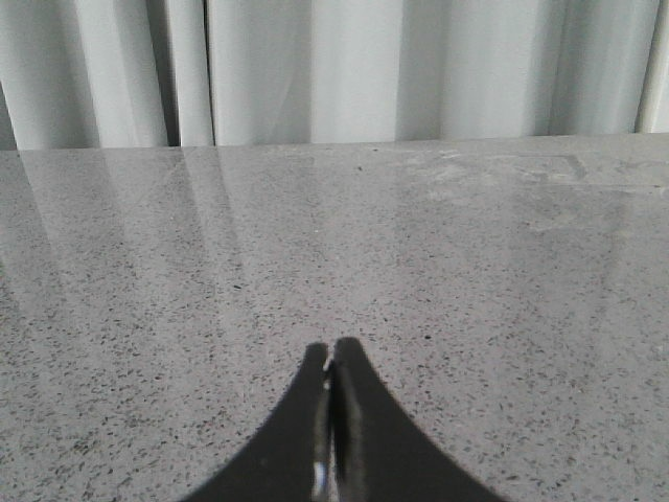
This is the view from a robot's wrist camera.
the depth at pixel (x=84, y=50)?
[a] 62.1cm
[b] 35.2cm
[a] 62.1cm
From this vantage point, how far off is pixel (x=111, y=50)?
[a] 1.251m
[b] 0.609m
[b] 0.609m
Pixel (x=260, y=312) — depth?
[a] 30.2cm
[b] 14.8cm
[a] 30.2cm
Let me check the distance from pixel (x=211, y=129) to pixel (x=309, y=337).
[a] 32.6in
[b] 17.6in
[b] 17.6in
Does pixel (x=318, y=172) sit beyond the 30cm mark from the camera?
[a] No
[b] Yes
[b] Yes
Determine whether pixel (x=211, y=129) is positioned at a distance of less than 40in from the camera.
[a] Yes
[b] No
[a] Yes
